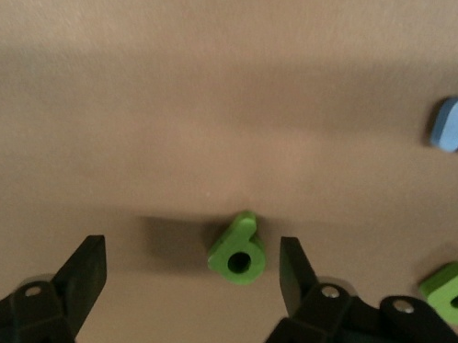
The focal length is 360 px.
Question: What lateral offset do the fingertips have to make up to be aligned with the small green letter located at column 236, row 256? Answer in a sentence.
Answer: The TCP must translate sideways to align with the small green letter located at column 236, row 256, by 2.1 centimetres to the right.

